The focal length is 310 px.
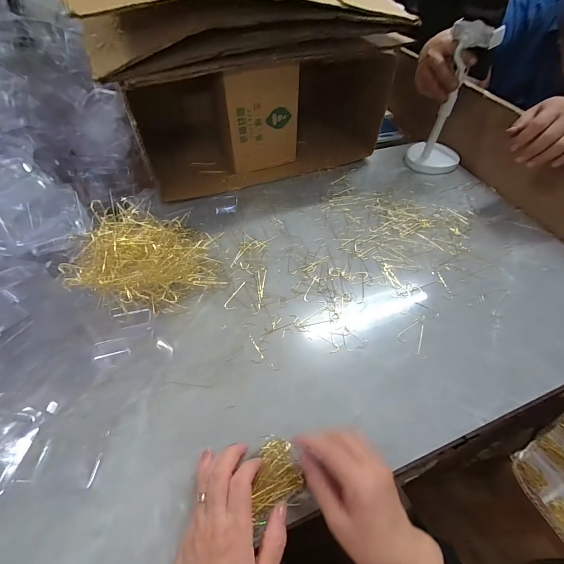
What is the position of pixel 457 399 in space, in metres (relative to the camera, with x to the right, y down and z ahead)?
(0.224, 0.151, 0.392)

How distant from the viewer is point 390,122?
0.941 m

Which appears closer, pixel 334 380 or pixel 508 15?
pixel 334 380

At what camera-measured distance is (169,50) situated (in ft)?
1.402

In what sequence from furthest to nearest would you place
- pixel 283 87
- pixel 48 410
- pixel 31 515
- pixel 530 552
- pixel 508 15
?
pixel 508 15
pixel 283 87
pixel 530 552
pixel 48 410
pixel 31 515

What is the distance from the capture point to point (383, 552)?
0.254 m

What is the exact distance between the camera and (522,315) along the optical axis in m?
0.477

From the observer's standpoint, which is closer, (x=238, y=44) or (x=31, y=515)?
(x=31, y=515)

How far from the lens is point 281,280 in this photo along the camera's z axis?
0.499m

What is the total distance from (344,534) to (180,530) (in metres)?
0.157

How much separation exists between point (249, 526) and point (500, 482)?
391mm

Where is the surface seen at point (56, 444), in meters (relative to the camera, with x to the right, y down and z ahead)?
(-0.252, 0.181, 0.342)

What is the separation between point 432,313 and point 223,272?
0.334 m

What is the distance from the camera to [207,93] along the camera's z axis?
0.717m

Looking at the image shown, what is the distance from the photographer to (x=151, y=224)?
1.439 feet

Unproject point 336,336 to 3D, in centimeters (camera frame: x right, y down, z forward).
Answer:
(7.7, 7.8, 43.7)

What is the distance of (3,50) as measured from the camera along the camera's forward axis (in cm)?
48.0

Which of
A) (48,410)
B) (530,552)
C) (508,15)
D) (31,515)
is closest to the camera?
(31,515)

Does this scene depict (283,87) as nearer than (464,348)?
No

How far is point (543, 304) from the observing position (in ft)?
1.645

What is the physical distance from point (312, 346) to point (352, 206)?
344 millimetres

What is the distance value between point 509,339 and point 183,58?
24.63 inches

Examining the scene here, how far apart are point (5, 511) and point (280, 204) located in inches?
22.47
